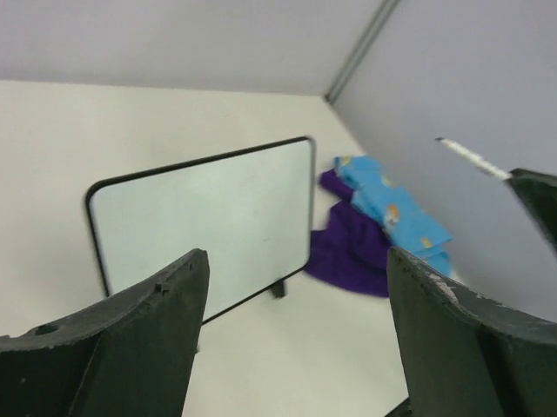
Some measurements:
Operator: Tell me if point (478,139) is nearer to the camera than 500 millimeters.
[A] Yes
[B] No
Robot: [B]
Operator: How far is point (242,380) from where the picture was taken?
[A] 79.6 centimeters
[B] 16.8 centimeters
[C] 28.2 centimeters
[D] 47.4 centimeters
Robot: [D]
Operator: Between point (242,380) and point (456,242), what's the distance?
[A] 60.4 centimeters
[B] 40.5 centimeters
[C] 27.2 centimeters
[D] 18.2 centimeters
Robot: [A]
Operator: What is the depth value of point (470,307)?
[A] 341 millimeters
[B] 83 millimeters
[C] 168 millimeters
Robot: [B]
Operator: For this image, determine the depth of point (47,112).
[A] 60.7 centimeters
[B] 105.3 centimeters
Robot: [A]
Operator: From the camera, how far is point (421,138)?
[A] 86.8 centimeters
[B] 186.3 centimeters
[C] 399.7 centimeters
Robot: [A]
